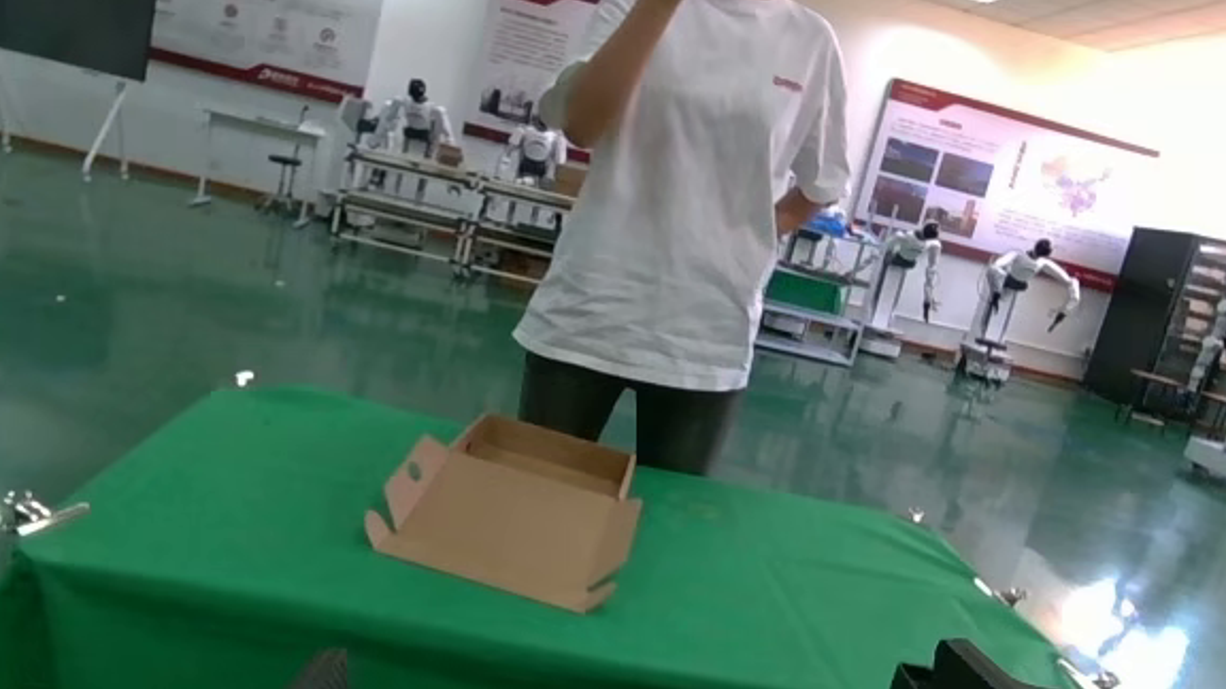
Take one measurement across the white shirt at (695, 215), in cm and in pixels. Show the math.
Actual size ≈ 66.7 cm
Edges: (614, 374), (803, 8)
Apparent size = √((803 − 614)² + (374 − 8)²) = 412 px
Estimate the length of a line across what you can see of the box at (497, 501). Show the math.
Actual size ≈ 29.5 cm
Edges: (398, 471), (630, 542)
Apparent size = √((630 − 398)² + (542 − 471)²) = 243 px
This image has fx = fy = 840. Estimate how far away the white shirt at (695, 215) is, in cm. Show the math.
Distance from the camera = focal length × actual size ÷ apparent size = 840 × 66.7 ÷ 412 = 136.0 cm
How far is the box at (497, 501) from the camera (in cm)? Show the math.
Distance from the camera = focal length × actual size ÷ apparent size = 840 × 29.5 ÷ 243 = 102.0 cm
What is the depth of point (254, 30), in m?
8.111
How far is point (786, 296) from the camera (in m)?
7.212
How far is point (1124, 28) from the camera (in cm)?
786.8
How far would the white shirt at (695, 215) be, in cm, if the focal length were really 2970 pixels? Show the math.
Distance from the camera = focal length × actual size ÷ apparent size = 2970 × 66.7 ÷ 412 = 480.8 cm
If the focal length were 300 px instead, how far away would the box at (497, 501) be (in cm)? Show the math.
Distance from the camera = focal length × actual size ÷ apparent size = 300 × 29.5 ÷ 243 = 36.4 cm
